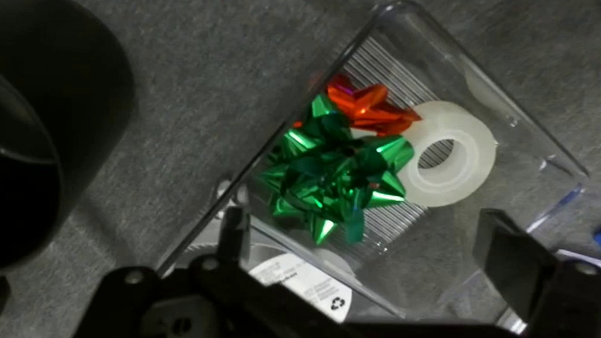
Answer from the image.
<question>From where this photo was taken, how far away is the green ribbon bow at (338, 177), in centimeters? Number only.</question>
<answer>21.1</answer>
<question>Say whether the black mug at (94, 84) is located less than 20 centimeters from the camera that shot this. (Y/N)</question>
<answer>Y.</answer>
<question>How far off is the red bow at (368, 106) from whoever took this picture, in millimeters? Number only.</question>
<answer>213</answer>
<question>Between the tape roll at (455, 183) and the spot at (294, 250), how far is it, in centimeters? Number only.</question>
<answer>10.1</answer>
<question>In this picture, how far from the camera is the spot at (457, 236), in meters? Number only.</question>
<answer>0.268</answer>
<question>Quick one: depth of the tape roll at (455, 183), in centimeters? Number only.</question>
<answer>23.9</answer>
